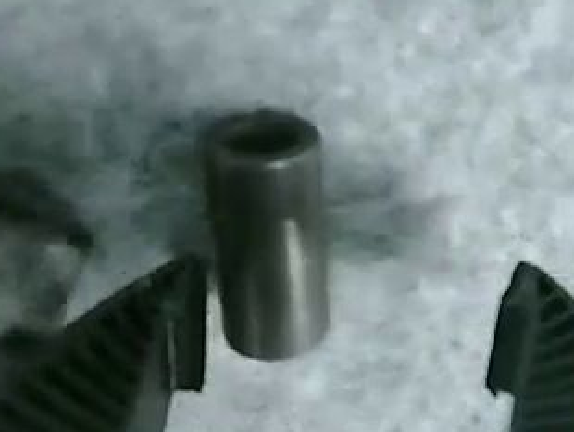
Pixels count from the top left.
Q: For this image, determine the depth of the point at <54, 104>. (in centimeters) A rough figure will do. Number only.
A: 13
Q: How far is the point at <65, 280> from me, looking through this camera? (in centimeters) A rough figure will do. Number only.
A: 13
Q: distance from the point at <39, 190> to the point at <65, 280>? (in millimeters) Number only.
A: 16
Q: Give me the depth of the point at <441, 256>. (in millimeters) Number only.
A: 139
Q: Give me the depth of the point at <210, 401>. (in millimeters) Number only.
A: 156
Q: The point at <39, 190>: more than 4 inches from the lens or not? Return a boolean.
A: True
